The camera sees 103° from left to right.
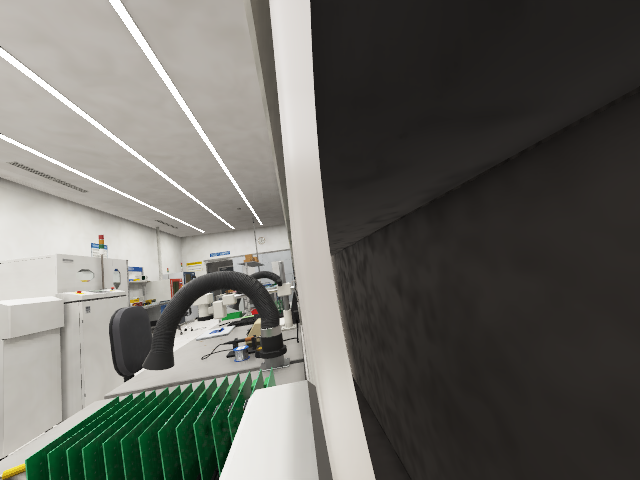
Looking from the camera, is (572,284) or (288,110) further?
(572,284)

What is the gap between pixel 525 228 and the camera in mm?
222

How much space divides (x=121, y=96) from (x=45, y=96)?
709 millimetres

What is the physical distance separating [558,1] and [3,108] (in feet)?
15.194

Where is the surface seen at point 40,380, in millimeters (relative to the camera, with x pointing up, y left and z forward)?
(-1204, 2395, 2187)

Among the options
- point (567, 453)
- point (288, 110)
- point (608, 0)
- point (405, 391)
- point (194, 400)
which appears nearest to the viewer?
point (288, 110)

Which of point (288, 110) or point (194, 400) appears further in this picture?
point (194, 400)

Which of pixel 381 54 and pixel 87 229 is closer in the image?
pixel 381 54

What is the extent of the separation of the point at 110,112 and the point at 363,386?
13.097 ft

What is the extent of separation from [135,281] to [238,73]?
20.807 ft

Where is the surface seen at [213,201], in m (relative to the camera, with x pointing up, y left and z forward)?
(1.025, 2.834, 6.793)

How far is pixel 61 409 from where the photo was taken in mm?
2335

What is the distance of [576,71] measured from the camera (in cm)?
12.0

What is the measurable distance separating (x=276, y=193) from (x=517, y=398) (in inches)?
273.19

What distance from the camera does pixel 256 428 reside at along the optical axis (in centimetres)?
9.8

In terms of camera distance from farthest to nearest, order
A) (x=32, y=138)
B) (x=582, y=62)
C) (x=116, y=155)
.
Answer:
(x=116, y=155)
(x=32, y=138)
(x=582, y=62)

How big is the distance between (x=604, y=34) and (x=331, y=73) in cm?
10.8

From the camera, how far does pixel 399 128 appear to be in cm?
14.8

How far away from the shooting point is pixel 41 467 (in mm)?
373

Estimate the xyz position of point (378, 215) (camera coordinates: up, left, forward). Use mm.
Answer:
(39, -94, 410)

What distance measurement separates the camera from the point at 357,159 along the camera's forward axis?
0.597 feet

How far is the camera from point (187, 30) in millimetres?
2238

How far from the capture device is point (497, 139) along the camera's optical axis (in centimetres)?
18.3
